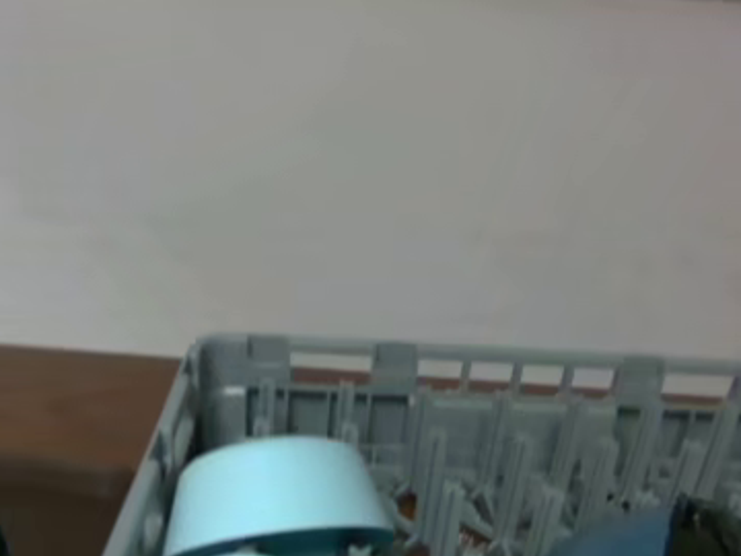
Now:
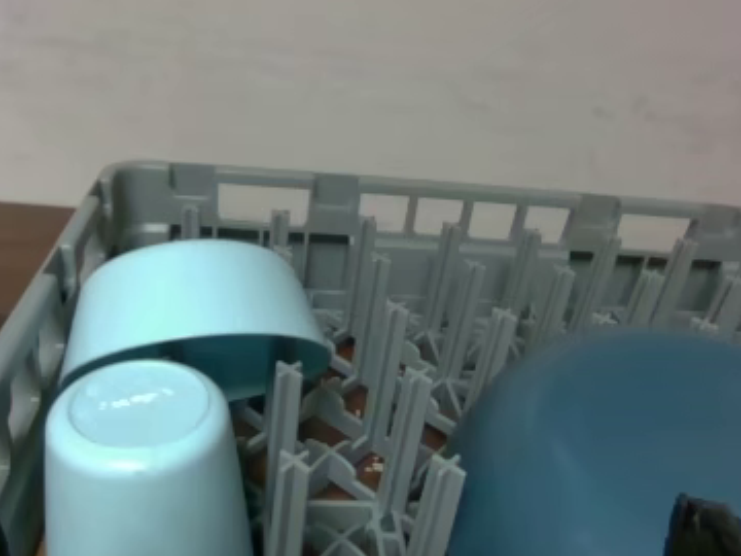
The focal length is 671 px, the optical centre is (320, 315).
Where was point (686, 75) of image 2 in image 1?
[721, 233]
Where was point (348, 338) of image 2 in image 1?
[410, 494]
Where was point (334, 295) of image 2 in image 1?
[395, 450]
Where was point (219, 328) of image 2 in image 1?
[298, 523]
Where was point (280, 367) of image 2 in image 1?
[352, 552]
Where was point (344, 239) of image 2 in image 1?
[404, 399]
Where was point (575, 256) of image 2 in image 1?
[623, 412]
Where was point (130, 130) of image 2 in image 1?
[209, 290]
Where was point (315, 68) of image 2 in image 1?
[375, 236]
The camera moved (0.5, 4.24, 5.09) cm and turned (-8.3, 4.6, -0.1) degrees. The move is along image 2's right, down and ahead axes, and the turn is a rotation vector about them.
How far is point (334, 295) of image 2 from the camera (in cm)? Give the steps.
Same point in image 1: (395, 450)
Lens distortion: small
With the camera's turn undone = (395, 450) rotated by (8.3, -4.6, 0.1) degrees = (340, 351)
Shift in y = 351 - 295 = 56 px
Pixels from centre = 351 - 315 = 36 px
Depth = (focal length * move down - pixels from centre * move ahead) / shift = (671 * 4.24 - 36 * 5.09) / 56 = (2845.04 - 183.24) / 56 = 2661.8 / 56 = 47.5 cm
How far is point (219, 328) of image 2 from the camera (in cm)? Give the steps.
Same point in image 1: (298, 523)
Lens distortion: small
With the camera's turn undone = (298, 523) rotated by (8.3, -4.6, 0.1) degrees = (245, 421)
Shift in y = 421 - 328 = 93 px
Pixels from centre = 421 - 315 = 106 px
Depth = (focal length * move down - pixels from centre * move ahead) / shift = (671 * 4.24 - 106 * 5.09) / 93 = (2845.04 - 539.54) / 93 = 2305.5 / 93 = 24.8 cm
